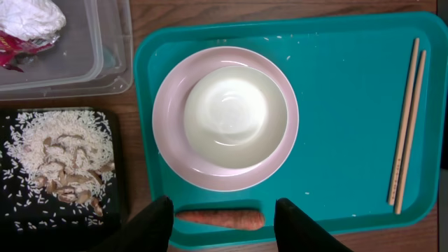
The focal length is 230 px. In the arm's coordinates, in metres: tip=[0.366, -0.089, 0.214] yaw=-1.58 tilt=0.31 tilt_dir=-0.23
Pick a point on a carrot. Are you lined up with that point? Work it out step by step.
Carrot: pixel (245, 220)
Spot straight below the gripper: (212, 127)
Gap right in the image ~ 0.045 m
Gap up in the image ~ -0.127 m
Image right, in the arm's axes = (cos(yaw), sin(yaw)) = (cos(-1.58), sin(-1.58)) = (-0.009, -1.000)
Image up, in the arm's axes = (-sin(yaw), cos(yaw)) = (1.000, -0.009)
Move = gap right * image right + gap up * image up = 0.045 * (-0.009, -1.000) + (-0.127) * (1.000, -0.009) = (-0.127, -0.044) m
New position = tip + move = (0.366, -0.089) + (-0.127, -0.044) = (0.239, -0.133) m
Length of the move = sqrt((-0.127)**2 + (-0.044)**2) = 0.134 m
Lined up (within 0.02 m)? 0.134 >= 0.02, so no
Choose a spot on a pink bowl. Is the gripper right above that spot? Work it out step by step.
Pink bowl: pixel (218, 178)
Spot straight below the gripper: (212, 127)
Gap right in the image ~ 0.008 m
Gap up in the image ~ -0.071 m
Image right, in the arm's axes = (cos(yaw), sin(yaw)) = (cos(-1.58), sin(-1.58)) = (-0.009, -1.000)
Image up, in the arm's axes = (-sin(yaw), cos(yaw)) = (1.000, -0.009)
Move = gap right * image right + gap up * image up = 0.008 * (-0.009, -1.000) + (-0.071) * (1.000, -0.009) = (-0.071, -0.007) m
New position = tip + move = (0.366, -0.089) + (-0.071, -0.007) = (0.295, -0.096) m
Length of the move = sqrt((-0.071)**2 + (-0.007)**2) = 0.071 m
Lined up (within 0.02 m)? 0.071 >= 0.02, so no
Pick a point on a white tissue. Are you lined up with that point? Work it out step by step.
White tissue: pixel (31, 17)
Spot straight below the gripper: (212, 127)
Gap right in the image ~ -0.197 m
Gap up in the image ~ 0.125 m
Image right, in the arm's axes = (cos(yaw), sin(yaw)) = (cos(-1.58), sin(-1.58)) = (-0.009, -1.000)
Image up, in the arm's axes = (-sin(yaw), cos(yaw)) = (1.000, -0.009)
Move = gap right * image right + gap up * image up = -0.197 * (-0.009, -1.000) + 0.125 * (1.000, -0.009) = (0.127, 0.196) m
New position = tip + move = (0.366, -0.089) + (0.127, 0.196) = (0.493, 0.107) m
Length of the move = sqrt(0.127**2 + 0.196**2) = 0.234 m
Lined up (within 0.02 m)? 0.234 >= 0.02, so no
